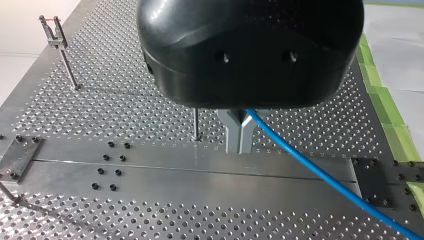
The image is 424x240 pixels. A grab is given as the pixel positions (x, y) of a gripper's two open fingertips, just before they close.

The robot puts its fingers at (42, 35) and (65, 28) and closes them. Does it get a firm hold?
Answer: Yes

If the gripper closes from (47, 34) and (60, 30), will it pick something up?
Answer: No

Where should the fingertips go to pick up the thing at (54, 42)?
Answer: [[38, 35], [68, 28]]

